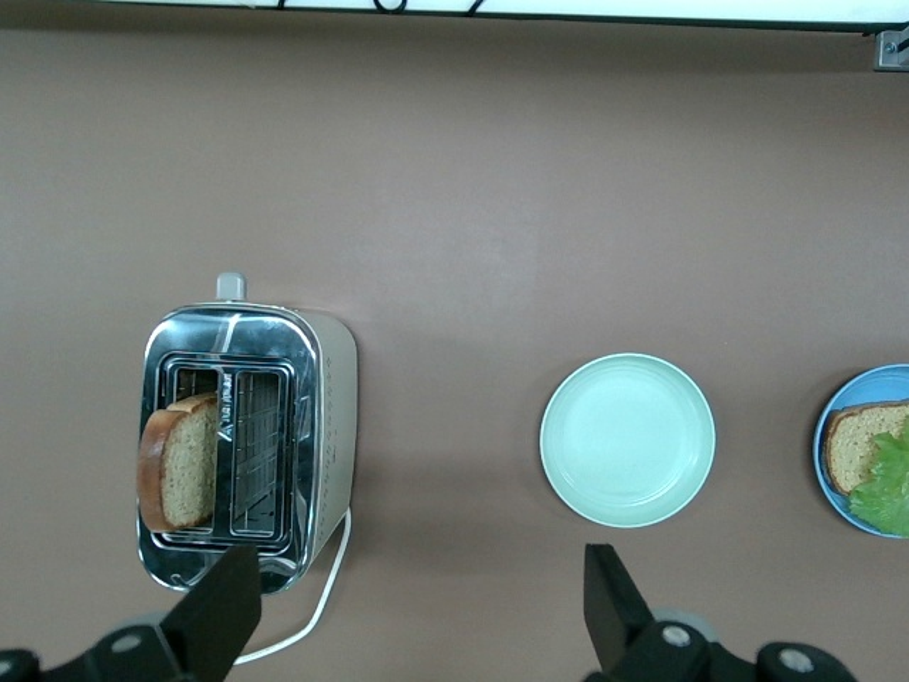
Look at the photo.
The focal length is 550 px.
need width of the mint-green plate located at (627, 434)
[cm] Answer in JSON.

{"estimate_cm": 19.9}

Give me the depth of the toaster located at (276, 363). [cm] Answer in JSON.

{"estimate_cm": 45.9}

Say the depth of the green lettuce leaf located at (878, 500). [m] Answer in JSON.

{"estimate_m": 0.604}

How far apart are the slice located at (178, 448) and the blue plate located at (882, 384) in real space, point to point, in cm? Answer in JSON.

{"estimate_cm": 73.7}

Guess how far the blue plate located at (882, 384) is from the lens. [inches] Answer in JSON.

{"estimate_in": 24.7}

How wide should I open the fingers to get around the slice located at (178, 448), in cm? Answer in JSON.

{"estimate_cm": 6.3}

